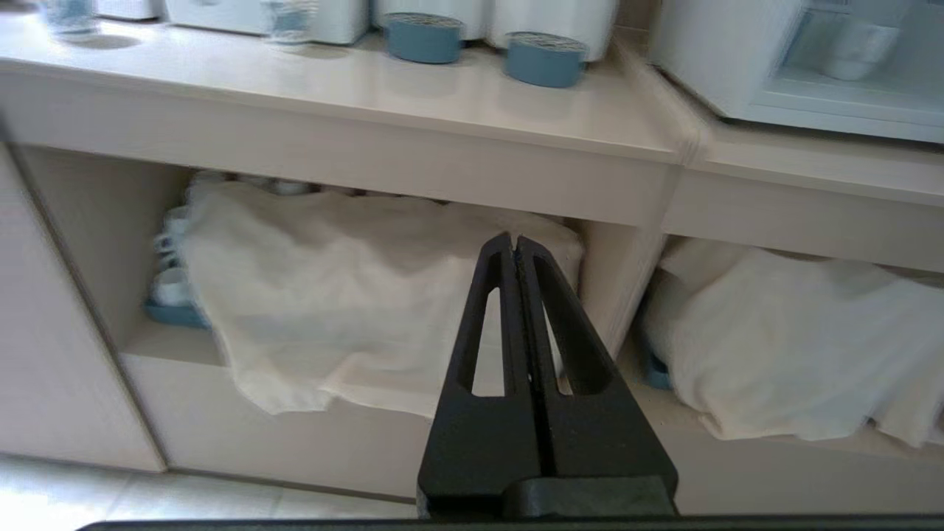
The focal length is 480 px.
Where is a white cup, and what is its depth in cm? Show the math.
Pixel: (172, 286)
Edge pixels: (167, 269), (173, 306)
Span in pixels = sqrt((173 - 167)^2 + (306 - 269)^2) = 37 px
True span ≈ 6.9 cm
Distance from the camera = focal length * true span / span in pixels = 480 * 6.9 / 37 = 89.5 cm
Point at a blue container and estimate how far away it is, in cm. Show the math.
Pixel: (424, 35)
Edge pixels: (386, 34), (461, 41)
Span in pixels = sqrt((461 - 386)^2 + (41 - 34)^2) = 75 px
True span ≈ 11.3 cm
Distance from the camera = focal length * true span / span in pixels = 480 * 11.3 / 75 = 72.3 cm
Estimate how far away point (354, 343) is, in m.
0.862
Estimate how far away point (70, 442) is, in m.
0.995
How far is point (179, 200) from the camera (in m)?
0.936
